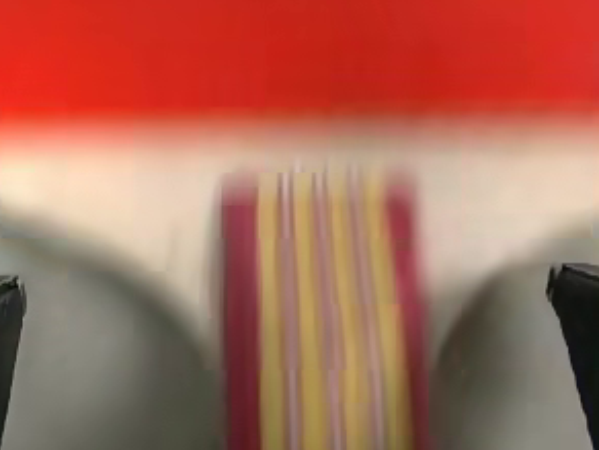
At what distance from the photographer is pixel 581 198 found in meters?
0.114

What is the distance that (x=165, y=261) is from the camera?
10.6cm

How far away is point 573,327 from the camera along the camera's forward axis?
99mm

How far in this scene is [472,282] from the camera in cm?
10.8

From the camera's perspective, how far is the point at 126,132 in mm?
109

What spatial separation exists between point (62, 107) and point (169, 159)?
0.017 metres

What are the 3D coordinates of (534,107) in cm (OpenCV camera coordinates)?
(3.1, -1.6, 11.4)

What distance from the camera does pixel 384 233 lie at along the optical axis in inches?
4.22

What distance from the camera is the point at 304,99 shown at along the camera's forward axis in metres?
0.110

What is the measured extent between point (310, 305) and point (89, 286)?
0.035 meters

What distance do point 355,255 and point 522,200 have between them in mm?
24

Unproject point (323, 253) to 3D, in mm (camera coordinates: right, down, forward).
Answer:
(3, 4, 105)

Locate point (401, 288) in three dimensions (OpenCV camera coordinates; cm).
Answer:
(1.2, 0.8, 10.5)

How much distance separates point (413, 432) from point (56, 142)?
60 mm

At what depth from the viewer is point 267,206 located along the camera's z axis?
10.6cm

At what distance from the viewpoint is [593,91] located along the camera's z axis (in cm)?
11.6
